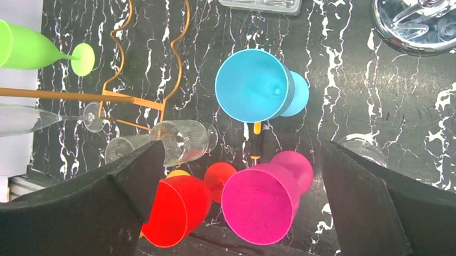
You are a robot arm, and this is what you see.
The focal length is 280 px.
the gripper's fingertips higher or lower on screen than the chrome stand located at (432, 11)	lower
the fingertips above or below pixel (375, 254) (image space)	above
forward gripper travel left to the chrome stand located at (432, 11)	25.2 cm
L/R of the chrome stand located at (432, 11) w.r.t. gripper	right
